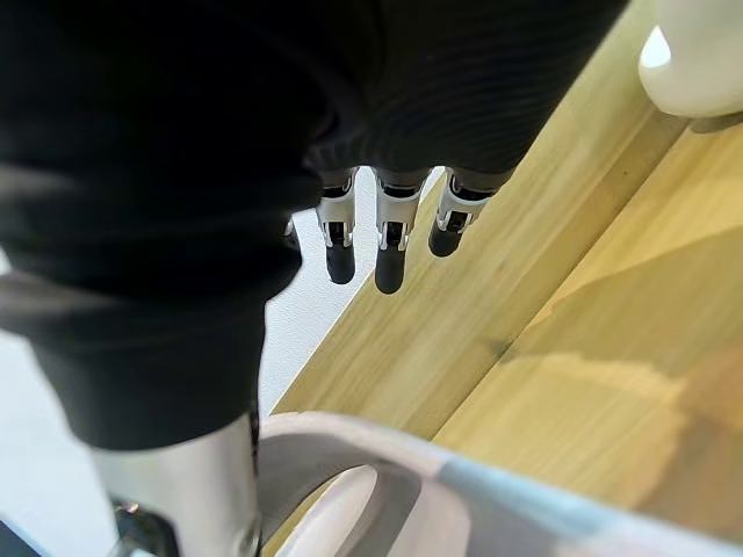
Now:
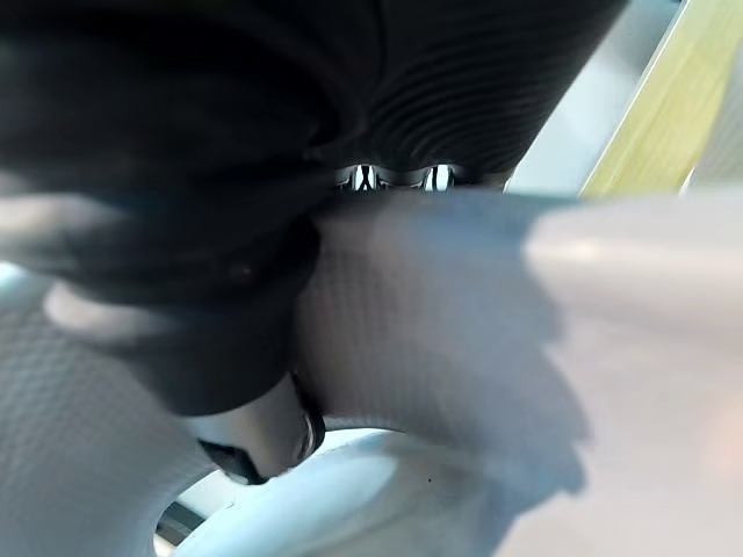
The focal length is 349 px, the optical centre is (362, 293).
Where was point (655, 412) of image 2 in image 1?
out of view
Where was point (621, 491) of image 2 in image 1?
out of view
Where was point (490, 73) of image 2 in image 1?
on the gripper
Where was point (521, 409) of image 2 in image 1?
out of view
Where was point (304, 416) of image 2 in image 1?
on the gripper
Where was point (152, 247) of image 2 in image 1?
on the gripper
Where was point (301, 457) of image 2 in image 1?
on the gripper
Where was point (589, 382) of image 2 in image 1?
out of view
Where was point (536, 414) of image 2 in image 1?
out of view
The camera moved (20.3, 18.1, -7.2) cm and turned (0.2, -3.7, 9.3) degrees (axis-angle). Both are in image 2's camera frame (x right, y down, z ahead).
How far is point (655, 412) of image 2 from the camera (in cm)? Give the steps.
In image 1: out of view, so can't triangulate
Estimated depth ≈ 6.6 cm
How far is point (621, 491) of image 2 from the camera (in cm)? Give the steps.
In image 1: out of view, so can't triangulate
Estimated depth ≈ 7.2 cm
